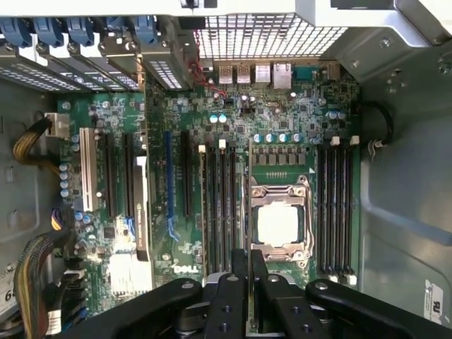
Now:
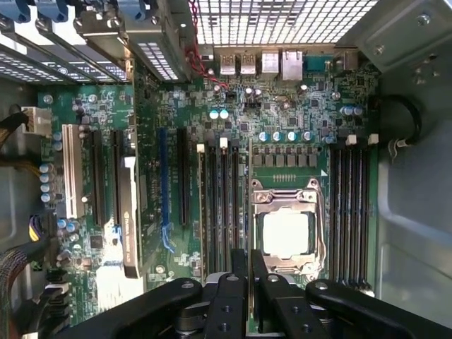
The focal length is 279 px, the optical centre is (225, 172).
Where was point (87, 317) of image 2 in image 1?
[100, 301]
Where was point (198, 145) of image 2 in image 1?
[200, 146]
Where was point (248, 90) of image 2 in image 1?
[243, 97]
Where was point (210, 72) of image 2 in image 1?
[210, 81]
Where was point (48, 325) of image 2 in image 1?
[67, 306]
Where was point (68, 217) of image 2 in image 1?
[85, 210]
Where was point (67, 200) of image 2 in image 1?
[84, 195]
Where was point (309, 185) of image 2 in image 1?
[299, 181]
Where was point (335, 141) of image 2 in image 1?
[322, 142]
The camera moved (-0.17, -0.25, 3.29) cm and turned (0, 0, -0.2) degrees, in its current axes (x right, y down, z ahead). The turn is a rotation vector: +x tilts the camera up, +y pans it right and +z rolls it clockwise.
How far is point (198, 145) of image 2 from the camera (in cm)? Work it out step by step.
Same point in image 1: (200, 146)
Lens distortion: small
Without the rotation = (200, 146) rotated by (0, 0, 0.2) degrees = (200, 146)
Parallax in x = 200 - 198 = 2 px, too small to triangulate
Depth by eye: about 24.3 cm
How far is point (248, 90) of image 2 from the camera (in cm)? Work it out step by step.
Same point in image 1: (243, 97)
Lens distortion: small
Without the rotation = (243, 97) rotated by (0, 0, 0.2) degrees = (243, 97)
Parallax in y = 97 - 90 = 7 px, too small to triangulate
Depth by eye: about 24.9 cm
